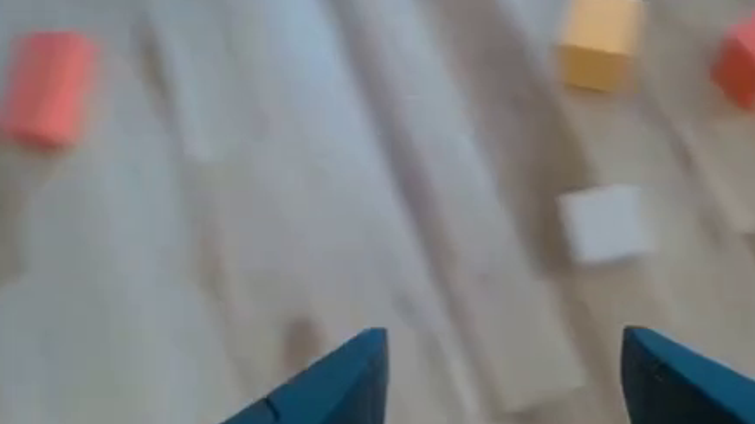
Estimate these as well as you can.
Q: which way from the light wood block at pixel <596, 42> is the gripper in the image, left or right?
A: left
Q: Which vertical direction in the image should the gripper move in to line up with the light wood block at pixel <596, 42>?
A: up
